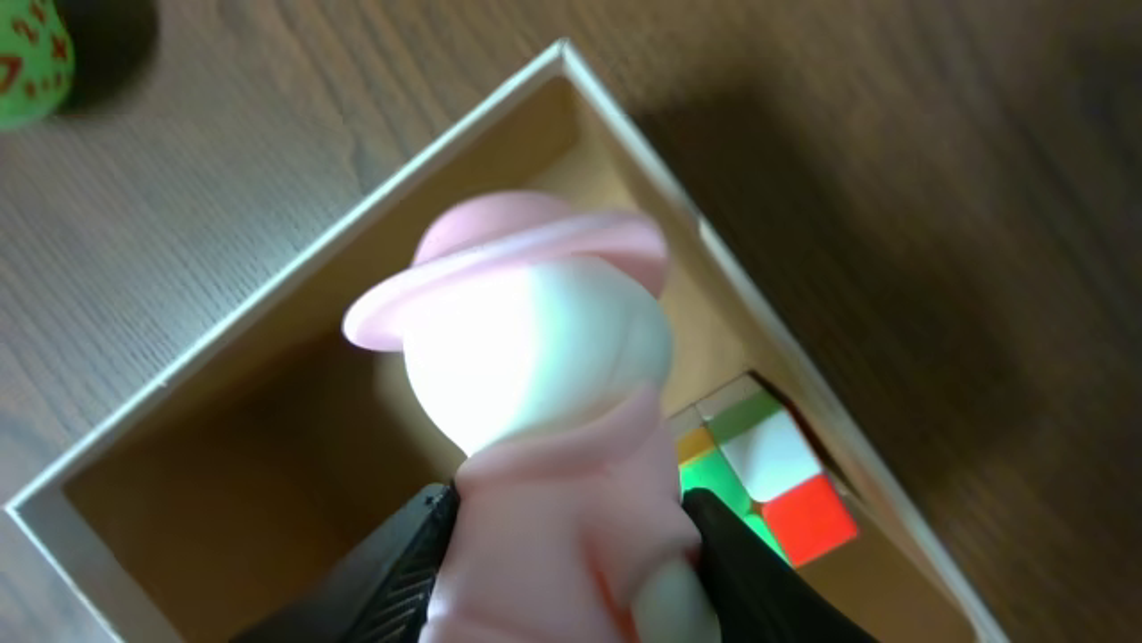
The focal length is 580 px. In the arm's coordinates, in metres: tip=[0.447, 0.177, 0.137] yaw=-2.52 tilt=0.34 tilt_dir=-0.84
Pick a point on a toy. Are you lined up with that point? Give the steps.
Toy: pixel (521, 315)
Spot straight below the gripper: (564, 531)
Offset right in the image: about -0.008 m
Offset up in the image: about 0.035 m
Image right, in the arm's axes = (cos(yaw), sin(yaw)) = (cos(-2.52), sin(-2.52)) = (-0.813, -0.582)
Image up, in the arm's axes = (-sin(yaw), cos(yaw)) = (0.582, -0.813)
Move = offset right * image right + offset up * image up = -0.008 * (-0.813, -0.582) + 0.035 * (0.582, -0.813) = (0.027, -0.024) m
Target = tip + move = (0.447, 0.177) + (0.027, -0.024) = (0.474, 0.153) m
Distance to move = sqrt(0.027^2 + (-0.024)^2) = 0.036 m
Lined up (within 0.02 m)? 0.036 >= 0.02, so no
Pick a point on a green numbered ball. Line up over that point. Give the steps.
Green numbered ball: pixel (38, 52)
Spot straight below the gripper: (564, 531)
Offset right in the image: about -0.195 m
Offset up in the image: about 0.120 m
Image right, in the arm's axes = (cos(yaw), sin(yaw)) = (cos(-2.52), sin(-2.52)) = (-0.813, -0.582)
Image up, in the arm's axes = (-sin(yaw), cos(yaw)) = (0.582, -0.813)
Move = offset right * image right + offset up * image up = -0.195 * (-0.813, -0.582) + 0.120 * (0.582, -0.813) = (0.228, 0.016) m
Target = tip + move = (0.447, 0.177) + (0.228, 0.016) = (0.675, 0.193) m
Distance to move = sqrt(0.228^2 + 0.016^2) = 0.229 m
Lined up before moving (within 0.02 m)? 0.229 >= 0.02, so no
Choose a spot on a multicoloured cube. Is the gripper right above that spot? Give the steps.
Multicoloured cube: pixel (746, 456)
Spot straight below the gripper: (564, 531)
Offset right in the image: about 0.055 m
Offset up in the image: about -0.017 m (measured in the arm's xy plane; from this camera angle, the point appears above the landing spot)
Image right, in the arm's axes = (cos(yaw), sin(yaw)) = (cos(-2.52), sin(-2.52)) = (-0.813, -0.582)
Image up, in the arm's axes = (-sin(yaw), cos(yaw)) = (0.582, -0.813)
Move = offset right * image right + offset up * image up = 0.055 * (-0.813, -0.582) + (-0.017) * (0.582, -0.813) = (-0.055, -0.018) m
Target = tip + move = (0.447, 0.177) + (-0.055, -0.018) = (0.392, 0.159) m
Distance to move = sqrt((-0.055)^2 + (-0.018)^2) = 0.058 m
Lined up (within 0.02 m)? 0.058 >= 0.02, so no
